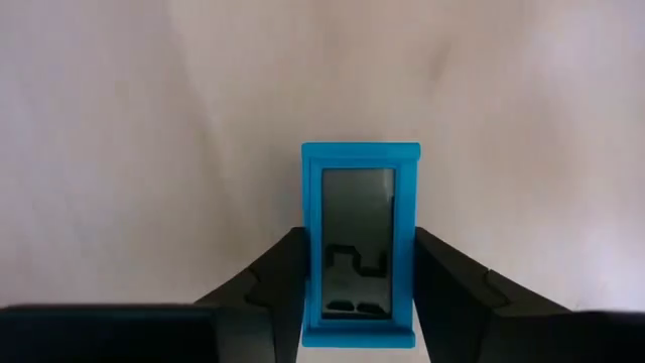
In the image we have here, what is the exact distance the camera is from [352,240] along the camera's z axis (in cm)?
9.7

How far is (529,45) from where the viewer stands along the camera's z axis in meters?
0.14

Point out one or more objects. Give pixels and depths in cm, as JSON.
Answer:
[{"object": "light blue block", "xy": [360, 243], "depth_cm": 9.7}]

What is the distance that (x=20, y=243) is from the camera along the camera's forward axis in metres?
0.10

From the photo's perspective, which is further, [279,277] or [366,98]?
[366,98]

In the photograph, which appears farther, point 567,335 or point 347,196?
point 347,196

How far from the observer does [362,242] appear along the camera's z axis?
0.10 m

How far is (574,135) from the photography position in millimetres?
147

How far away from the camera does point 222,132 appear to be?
0.12 m

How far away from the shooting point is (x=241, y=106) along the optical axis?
0.387 feet

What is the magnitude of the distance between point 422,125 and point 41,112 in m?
0.14

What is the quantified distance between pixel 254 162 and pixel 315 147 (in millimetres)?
36

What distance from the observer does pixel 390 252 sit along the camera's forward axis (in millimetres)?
97

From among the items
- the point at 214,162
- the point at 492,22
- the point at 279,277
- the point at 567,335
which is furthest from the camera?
the point at 492,22

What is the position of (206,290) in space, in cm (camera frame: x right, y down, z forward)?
(-4.3, 3.8, 11.7)

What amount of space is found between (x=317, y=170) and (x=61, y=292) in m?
0.10

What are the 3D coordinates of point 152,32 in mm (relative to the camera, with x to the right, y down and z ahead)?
(-60, -53, 112)

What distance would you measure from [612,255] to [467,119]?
0.10 m
